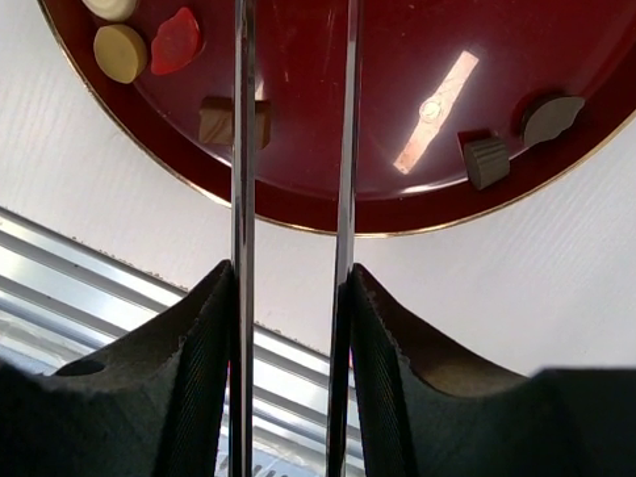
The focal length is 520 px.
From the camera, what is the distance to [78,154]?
270mm

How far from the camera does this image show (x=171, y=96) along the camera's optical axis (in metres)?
0.252

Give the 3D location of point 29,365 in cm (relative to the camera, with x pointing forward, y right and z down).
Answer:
(33.0, -18.8, 8.3)

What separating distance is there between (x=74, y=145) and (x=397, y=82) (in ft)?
0.567

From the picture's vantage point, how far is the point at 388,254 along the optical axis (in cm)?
30.0

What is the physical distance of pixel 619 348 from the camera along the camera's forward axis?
1.092 ft

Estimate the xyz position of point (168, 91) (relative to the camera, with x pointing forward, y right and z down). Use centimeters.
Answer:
(25.1, -7.5, -7.4)

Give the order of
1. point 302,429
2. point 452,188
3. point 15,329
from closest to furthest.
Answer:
1. point 452,188
2. point 15,329
3. point 302,429

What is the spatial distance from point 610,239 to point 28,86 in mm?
328

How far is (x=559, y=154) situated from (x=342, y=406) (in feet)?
0.598

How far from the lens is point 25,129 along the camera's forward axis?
0.864ft

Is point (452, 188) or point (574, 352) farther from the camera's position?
point (574, 352)

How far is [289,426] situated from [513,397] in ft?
1.112

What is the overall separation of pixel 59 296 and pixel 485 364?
0.293m

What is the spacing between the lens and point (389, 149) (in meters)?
0.269

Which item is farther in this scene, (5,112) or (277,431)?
(277,431)

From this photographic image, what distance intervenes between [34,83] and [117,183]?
6.5 centimetres

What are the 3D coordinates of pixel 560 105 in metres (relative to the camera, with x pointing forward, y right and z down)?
(0.248, 0.117, -0.064)

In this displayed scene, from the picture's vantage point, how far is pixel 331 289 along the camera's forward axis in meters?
0.310

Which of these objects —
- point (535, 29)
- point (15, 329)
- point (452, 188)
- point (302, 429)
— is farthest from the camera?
point (302, 429)

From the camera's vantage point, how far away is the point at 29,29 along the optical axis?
0.791 feet

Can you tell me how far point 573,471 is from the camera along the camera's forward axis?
3.3cm

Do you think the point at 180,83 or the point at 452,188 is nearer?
the point at 180,83
